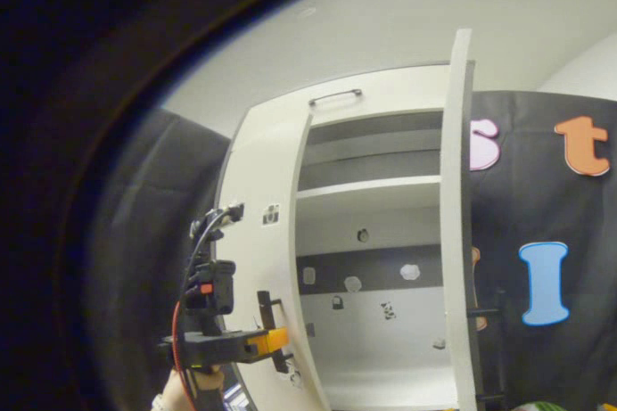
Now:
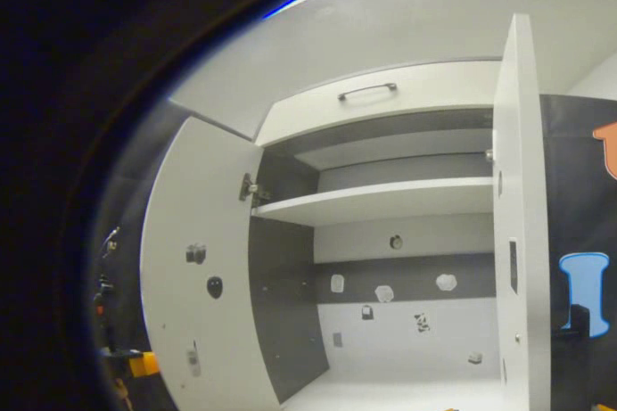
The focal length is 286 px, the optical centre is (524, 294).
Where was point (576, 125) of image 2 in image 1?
[539, 120]
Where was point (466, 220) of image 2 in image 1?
[428, 214]
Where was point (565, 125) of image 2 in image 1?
[529, 120]
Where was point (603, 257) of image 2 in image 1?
[561, 246]
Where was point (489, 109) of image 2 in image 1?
[441, 112]
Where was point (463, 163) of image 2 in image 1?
[421, 162]
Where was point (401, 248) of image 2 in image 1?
[368, 241]
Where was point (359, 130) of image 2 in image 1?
[328, 133]
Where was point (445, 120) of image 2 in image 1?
[406, 122]
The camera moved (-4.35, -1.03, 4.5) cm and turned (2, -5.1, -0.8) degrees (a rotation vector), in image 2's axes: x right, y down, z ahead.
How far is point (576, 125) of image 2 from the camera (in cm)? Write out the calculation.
Match in image 1: (539, 120)
Lens distortion: too large to triangulate
Estimated depth ≈ 86.9 cm
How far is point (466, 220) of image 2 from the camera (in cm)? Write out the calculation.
Match in image 1: (428, 214)
Lens distortion: too large to triangulate
Estimated depth ≈ 69.2 cm
